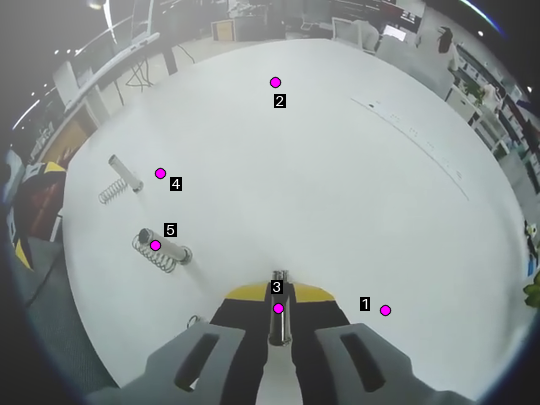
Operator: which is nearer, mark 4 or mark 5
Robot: Closer: mark 5
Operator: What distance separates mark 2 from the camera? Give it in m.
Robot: About 0.281m from the camera.
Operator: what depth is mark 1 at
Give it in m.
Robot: The depth is 0.121m.
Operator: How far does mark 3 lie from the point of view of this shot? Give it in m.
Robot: Depth: 0.116m.
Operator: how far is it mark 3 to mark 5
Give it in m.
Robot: Straight line: 0.097m.
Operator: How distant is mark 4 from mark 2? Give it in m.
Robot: The distance is about 0.259m.
